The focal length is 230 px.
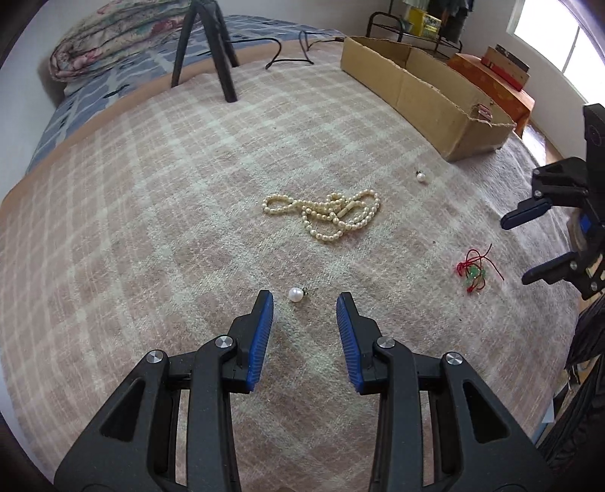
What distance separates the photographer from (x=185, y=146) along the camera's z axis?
200mm

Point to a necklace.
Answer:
[325, 213]

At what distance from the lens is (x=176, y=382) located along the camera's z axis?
61mm

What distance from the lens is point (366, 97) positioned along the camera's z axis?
26.8 cm

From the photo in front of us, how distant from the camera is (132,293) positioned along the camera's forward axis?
130 millimetres

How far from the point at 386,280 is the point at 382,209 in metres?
0.059

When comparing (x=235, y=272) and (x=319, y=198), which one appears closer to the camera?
(x=235, y=272)

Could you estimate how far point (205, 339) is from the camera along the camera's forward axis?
0.124m

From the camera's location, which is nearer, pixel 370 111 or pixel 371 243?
pixel 371 243

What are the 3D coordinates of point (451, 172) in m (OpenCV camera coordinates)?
(0.160, -0.072, 0.208)

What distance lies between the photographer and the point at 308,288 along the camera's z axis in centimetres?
14.4

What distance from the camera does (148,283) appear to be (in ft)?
0.441

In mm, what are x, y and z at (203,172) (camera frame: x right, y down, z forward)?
(-87, -58, 184)

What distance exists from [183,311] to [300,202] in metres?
0.111

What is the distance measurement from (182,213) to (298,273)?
10.1cm

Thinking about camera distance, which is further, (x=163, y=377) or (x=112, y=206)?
(x=112, y=206)

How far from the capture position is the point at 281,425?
0.103 m

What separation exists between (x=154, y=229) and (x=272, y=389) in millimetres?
141
